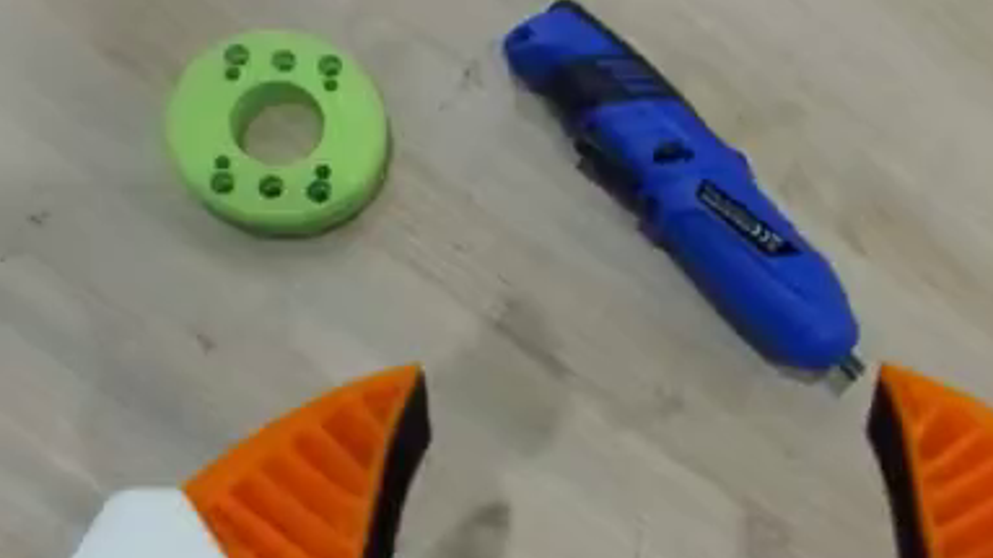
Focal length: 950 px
### In this picture, how far from the camera is the lime-green disc near x=281, y=136, in centimetres? Reply in plain English.
The depth is 41.5 cm.

### Measure the width of the screwdriver near x=675, y=182 from the image. In centimetres, please. Reply in plain English.
That'd be about 5.4 cm.

### What's your best estimate of how long the screwdriver near x=675, y=182 is, in centimetres? Reply in plain English.
Roughly 21.7 cm at its longest.

### How long would a straight line from the screwdriver near x=675, y=182 to the lime-green disc near x=281, y=136 be, in centimetres? Reply in plain English.
Just about 17.3 cm.

